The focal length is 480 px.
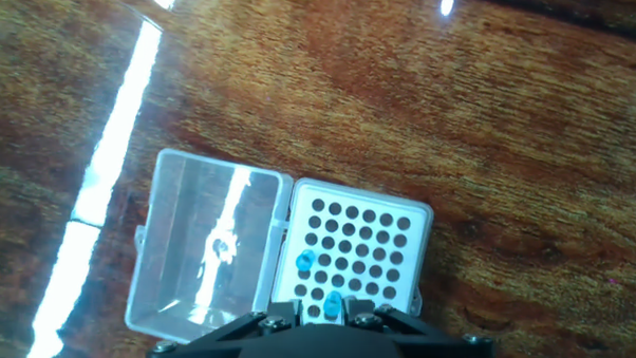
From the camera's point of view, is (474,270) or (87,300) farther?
(87,300)

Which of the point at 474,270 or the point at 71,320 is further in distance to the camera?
the point at 71,320

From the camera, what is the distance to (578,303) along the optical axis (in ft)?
1.086

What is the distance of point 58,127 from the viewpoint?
14.13 inches

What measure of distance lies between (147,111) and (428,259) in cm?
23.0

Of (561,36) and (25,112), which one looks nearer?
(561,36)

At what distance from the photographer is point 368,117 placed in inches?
13.41

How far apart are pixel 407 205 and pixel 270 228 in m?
0.100

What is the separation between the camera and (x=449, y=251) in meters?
0.337

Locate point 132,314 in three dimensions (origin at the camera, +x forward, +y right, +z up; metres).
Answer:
(0.356, -0.136, -0.099)

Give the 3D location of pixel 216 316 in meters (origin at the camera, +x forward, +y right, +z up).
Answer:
(0.351, -0.074, -0.100)

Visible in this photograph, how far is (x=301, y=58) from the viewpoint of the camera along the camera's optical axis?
34.4 cm

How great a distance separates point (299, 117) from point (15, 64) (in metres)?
0.216

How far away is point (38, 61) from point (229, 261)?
20.5cm

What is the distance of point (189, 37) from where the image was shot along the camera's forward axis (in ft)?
1.147

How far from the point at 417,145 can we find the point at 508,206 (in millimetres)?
76

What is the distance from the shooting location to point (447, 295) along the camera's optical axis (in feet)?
1.108

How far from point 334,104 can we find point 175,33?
0.127 meters

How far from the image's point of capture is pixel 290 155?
0.346 metres

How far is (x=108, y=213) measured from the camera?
0.357 m

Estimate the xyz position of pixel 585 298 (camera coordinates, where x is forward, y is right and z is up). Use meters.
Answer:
(0.330, 0.186, -0.083)
